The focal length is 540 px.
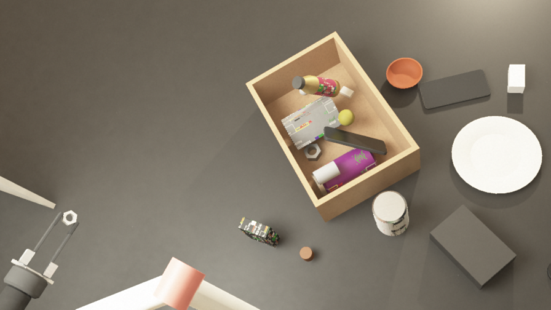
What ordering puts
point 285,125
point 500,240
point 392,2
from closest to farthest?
1. point 500,240
2. point 285,125
3. point 392,2

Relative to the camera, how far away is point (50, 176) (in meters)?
1.558

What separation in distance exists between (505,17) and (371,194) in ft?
1.906

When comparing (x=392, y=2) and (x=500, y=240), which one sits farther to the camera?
(x=392, y=2)

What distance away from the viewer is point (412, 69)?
138.7cm

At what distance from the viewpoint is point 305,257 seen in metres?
1.243

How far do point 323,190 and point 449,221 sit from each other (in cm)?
28.7

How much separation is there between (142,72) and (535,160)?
3.584 feet

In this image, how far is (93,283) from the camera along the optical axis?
4.550 feet

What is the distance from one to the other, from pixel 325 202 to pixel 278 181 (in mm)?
210

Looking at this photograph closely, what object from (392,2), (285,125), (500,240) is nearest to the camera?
(500,240)

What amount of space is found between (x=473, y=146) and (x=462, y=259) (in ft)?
0.937

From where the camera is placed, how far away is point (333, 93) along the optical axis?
4.342ft

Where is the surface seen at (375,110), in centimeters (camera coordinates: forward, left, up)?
(135.5, -25.0, 11.2)

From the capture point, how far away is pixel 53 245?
1464mm

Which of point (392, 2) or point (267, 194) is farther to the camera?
point (392, 2)

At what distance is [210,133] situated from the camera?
1474 mm

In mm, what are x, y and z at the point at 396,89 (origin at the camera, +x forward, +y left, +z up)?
(1382, -310, 167)

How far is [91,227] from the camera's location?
1.454m

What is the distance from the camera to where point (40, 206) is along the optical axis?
4.998 feet

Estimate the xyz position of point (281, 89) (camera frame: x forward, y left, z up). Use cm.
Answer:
(143.1, -1.5, 17.3)

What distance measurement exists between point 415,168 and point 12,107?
48.98 inches

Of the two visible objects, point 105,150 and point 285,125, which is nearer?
point 285,125
